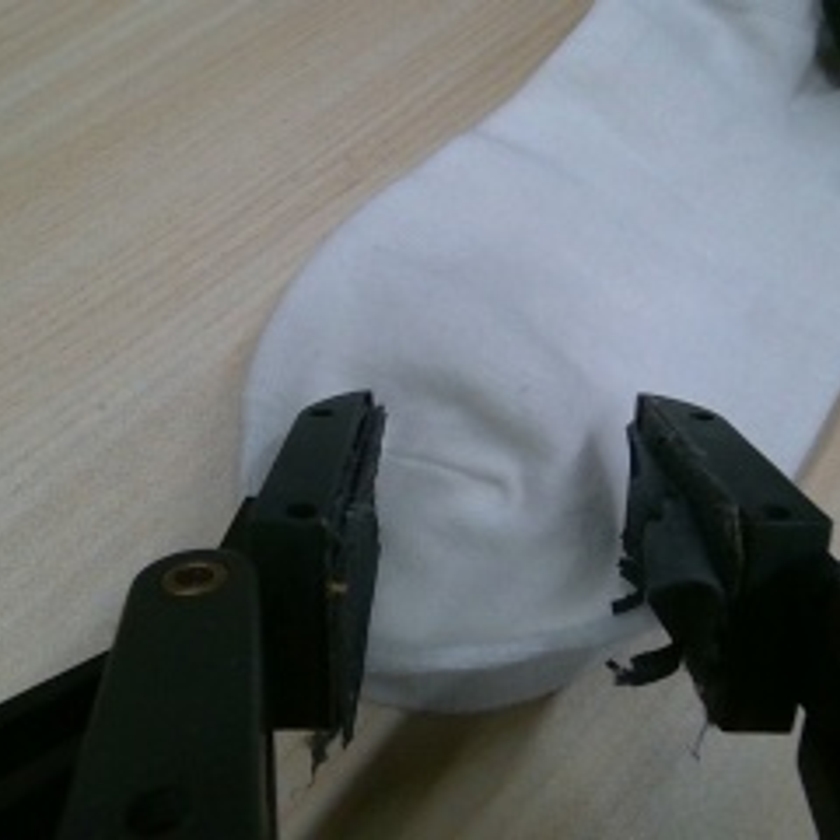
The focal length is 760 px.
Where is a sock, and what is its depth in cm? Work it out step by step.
Pixel: (575, 295)
Edges: (449, 144), (796, 475)
Size in pixels = sqrt((796 - 449)**2 + (475 - 144)**2) = 480 px
True size ~ 7.9 cm
Depth = focal length * true size / size in pixels = 760 * 7.9 / 480 = 12.5 cm
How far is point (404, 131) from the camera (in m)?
0.152
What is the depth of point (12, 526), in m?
0.108
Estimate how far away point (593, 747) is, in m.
0.107
